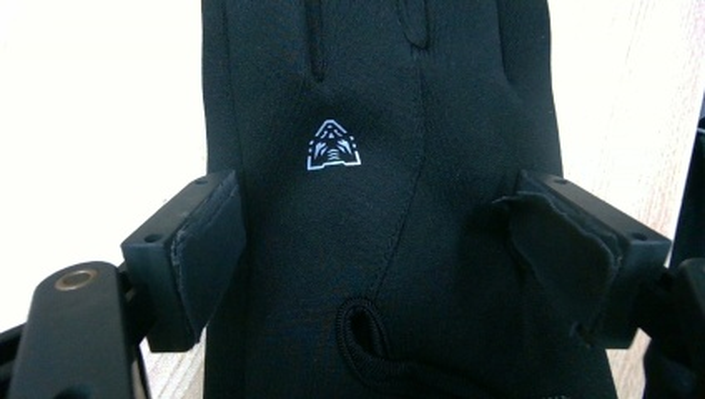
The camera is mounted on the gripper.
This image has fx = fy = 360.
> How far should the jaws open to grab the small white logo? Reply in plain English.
Width-wise, the small white logo comes in at 0.5 inches.
